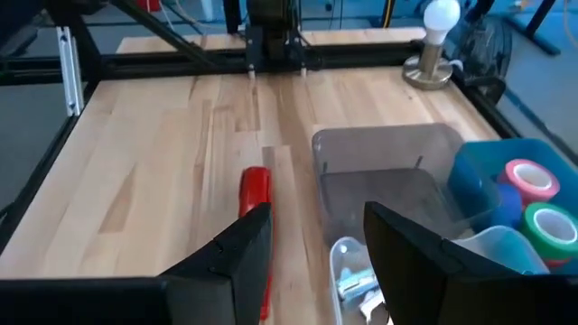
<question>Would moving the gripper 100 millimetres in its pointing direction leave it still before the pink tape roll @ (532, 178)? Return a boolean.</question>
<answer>True</answer>
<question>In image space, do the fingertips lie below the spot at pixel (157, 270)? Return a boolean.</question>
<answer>False</answer>
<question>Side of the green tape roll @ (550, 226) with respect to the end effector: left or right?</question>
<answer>right</answer>
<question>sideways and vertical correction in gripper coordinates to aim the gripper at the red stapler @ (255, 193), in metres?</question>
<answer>left: 0.06, down: 0.10</answer>
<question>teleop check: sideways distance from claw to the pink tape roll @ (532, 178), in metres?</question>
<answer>right: 0.30</answer>
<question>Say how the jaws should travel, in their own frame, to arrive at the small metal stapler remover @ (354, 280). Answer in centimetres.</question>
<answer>right: 5, down: 17, forward: 15</answer>
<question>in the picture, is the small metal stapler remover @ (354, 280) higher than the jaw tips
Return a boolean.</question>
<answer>False</answer>
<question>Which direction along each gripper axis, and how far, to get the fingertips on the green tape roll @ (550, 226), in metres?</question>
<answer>right: 0.28, down: 0.13, forward: 0.19</answer>
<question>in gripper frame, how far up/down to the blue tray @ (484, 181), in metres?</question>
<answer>down: 0.08</answer>
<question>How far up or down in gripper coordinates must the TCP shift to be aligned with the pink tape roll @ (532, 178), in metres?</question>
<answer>down: 0.10</answer>
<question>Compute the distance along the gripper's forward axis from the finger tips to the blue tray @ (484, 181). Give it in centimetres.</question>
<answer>22</answer>
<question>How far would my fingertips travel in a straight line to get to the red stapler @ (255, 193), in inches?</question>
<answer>10</answer>
